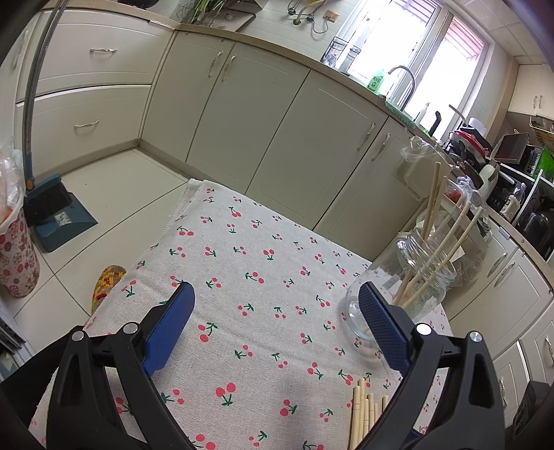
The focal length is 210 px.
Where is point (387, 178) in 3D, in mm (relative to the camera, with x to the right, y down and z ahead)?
(487, -202, 823)

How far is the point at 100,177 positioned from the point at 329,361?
109.4 centimetres

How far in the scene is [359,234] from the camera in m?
0.988

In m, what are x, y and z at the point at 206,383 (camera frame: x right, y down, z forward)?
(-0.044, 0.101, 0.103)

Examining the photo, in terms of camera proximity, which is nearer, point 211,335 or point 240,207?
point 211,335

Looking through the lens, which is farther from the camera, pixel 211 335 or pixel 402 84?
pixel 402 84

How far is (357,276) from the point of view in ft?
0.944

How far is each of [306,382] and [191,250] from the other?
0.496 feet

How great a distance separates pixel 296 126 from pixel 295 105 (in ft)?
0.315

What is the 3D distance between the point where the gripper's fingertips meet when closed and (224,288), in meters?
0.063

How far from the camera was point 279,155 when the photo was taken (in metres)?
0.907

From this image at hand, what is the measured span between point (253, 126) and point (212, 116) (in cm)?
21.5

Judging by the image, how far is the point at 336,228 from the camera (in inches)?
39.67

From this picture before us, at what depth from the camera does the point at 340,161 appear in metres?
0.853

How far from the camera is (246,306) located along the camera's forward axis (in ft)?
0.554

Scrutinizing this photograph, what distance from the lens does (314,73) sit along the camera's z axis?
700mm

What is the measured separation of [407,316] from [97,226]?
2.814ft

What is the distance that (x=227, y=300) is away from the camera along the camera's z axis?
0.538 feet

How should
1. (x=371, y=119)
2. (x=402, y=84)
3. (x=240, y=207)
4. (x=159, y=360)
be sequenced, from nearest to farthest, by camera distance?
1. (x=159, y=360)
2. (x=240, y=207)
3. (x=371, y=119)
4. (x=402, y=84)

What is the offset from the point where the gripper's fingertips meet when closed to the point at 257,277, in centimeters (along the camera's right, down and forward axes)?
(-1.7, 1.5, 7.0)

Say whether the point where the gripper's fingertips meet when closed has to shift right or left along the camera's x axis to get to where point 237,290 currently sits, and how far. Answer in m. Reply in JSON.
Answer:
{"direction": "left", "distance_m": 0.033}

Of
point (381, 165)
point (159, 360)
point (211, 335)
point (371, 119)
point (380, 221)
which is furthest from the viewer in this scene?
point (380, 221)

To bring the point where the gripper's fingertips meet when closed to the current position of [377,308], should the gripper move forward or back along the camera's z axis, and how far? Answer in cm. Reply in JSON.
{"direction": "back", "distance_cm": 4.1}

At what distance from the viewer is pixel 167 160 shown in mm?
1043

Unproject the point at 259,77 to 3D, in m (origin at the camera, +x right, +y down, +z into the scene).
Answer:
(-0.066, -0.627, 0.750)

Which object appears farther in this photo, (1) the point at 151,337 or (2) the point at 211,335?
(2) the point at 211,335
